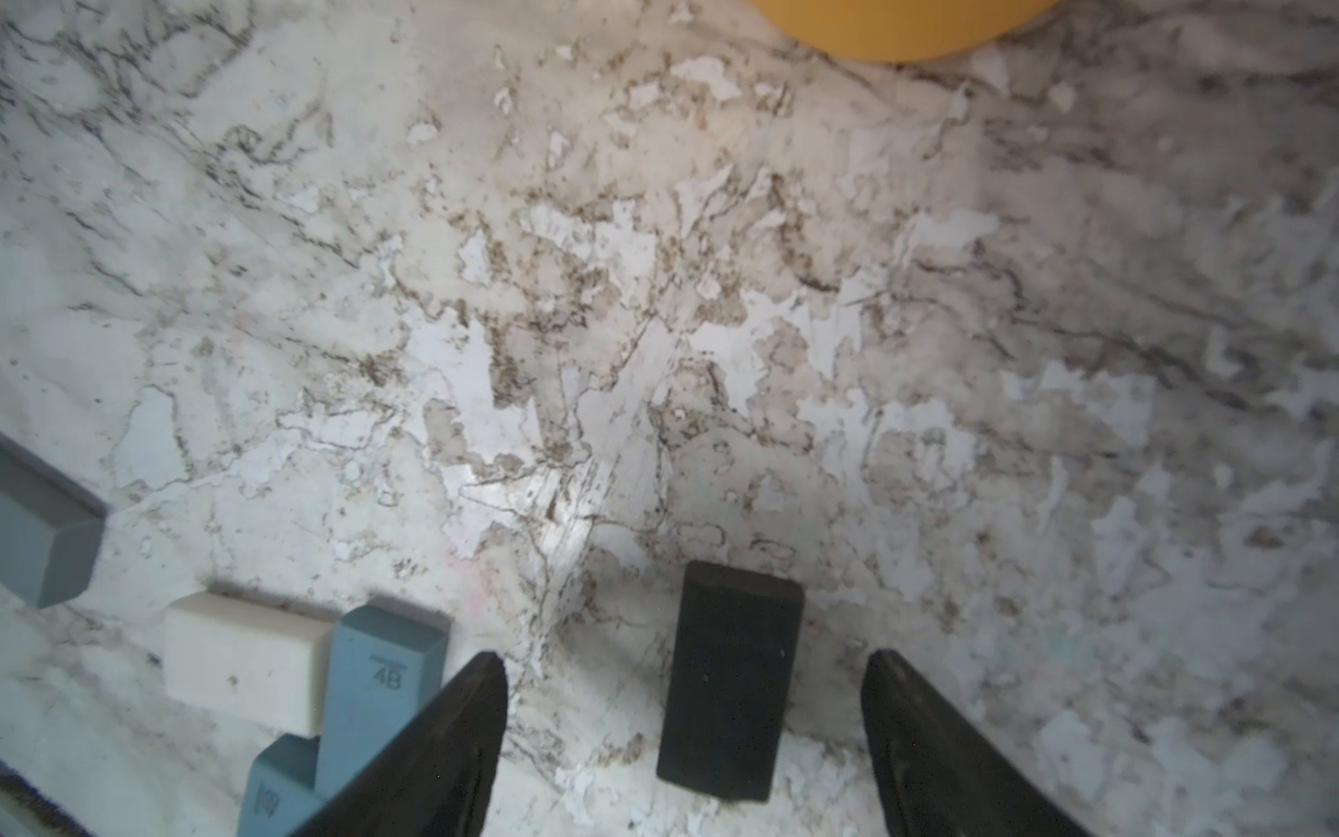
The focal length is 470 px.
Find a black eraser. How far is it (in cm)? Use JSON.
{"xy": [731, 670], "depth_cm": 9.7}
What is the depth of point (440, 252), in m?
0.11
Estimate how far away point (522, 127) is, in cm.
10.3
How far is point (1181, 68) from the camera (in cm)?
8.3
